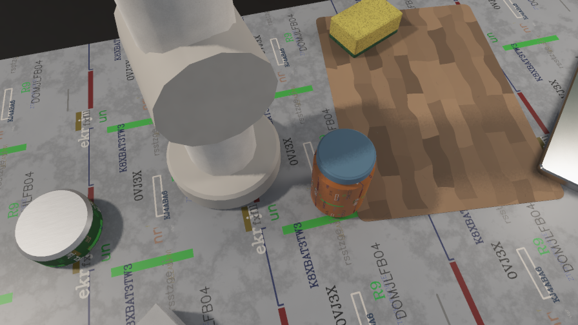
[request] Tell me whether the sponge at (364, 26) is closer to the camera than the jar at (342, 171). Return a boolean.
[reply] False
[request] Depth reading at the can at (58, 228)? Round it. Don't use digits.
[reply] Seventeen inches.
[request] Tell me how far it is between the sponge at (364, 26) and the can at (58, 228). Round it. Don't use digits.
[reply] Nineteen inches.
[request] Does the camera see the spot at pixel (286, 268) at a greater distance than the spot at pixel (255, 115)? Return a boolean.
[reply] True
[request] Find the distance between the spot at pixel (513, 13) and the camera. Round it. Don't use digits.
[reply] Twenty-five inches.
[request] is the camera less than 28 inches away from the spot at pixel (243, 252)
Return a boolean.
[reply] True
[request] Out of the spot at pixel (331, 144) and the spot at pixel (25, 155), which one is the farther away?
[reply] The spot at pixel (25, 155).
